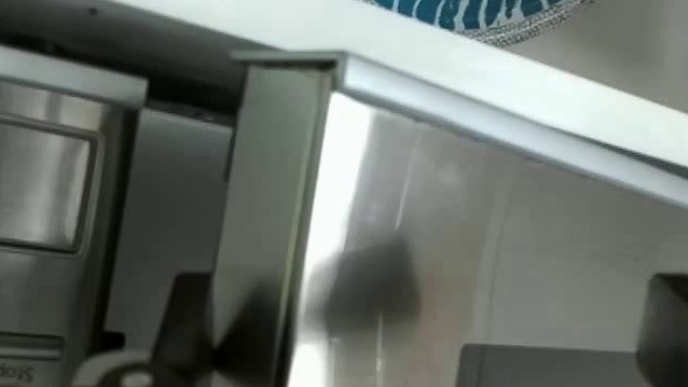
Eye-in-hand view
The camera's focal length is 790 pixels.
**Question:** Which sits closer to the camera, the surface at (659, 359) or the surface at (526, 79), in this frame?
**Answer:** The surface at (659, 359).

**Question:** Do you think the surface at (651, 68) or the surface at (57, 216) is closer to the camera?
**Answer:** The closer one is the surface at (57, 216).

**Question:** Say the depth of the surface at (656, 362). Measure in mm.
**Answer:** Depth: 160 millimeters.

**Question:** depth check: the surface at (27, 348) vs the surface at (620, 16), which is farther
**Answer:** The surface at (620, 16) is the farther one.

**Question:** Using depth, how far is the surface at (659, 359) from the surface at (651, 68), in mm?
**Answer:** That's roughly 755 millimeters.

